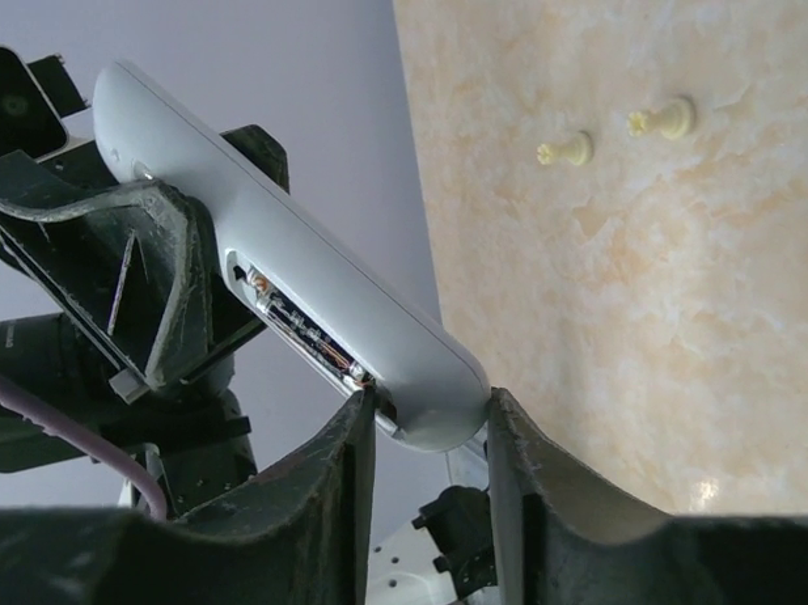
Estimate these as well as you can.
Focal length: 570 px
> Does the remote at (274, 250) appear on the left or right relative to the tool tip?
left
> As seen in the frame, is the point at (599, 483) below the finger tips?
Yes
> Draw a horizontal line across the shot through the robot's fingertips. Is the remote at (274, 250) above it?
Yes
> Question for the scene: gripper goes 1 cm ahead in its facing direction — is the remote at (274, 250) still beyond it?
Yes
